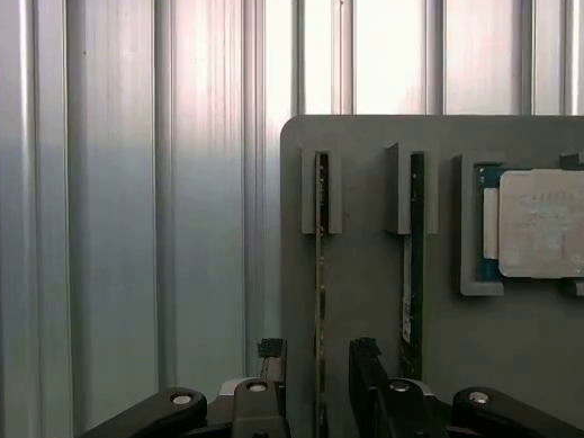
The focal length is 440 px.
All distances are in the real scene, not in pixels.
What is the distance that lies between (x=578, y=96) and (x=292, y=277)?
15.0cm

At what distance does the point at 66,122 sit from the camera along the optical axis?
199mm

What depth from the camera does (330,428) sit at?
0.618 ft

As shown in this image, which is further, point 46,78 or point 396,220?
point 46,78

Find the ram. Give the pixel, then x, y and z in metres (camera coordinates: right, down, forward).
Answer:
[320, 268], at (0.011, 0.019, 0.171)

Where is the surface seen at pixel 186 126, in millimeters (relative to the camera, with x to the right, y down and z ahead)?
(-47, -41, 198)

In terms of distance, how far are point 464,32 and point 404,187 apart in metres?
0.083

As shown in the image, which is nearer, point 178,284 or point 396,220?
point 396,220

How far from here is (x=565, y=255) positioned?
0.573 feet

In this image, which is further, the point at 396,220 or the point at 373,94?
the point at 373,94

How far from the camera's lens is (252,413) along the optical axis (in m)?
0.094

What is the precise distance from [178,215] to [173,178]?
0.017 metres

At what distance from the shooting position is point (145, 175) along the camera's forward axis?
0.198 m

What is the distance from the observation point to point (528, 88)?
0.195m

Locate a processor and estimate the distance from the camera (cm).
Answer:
(546, 223), 17.4 cm

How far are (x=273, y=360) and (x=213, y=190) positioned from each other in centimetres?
9.1

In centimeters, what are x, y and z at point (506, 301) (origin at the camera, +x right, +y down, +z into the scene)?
(9.2, 3.5, 18.7)

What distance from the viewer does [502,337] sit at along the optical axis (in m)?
0.188

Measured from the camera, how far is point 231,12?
19.6 cm
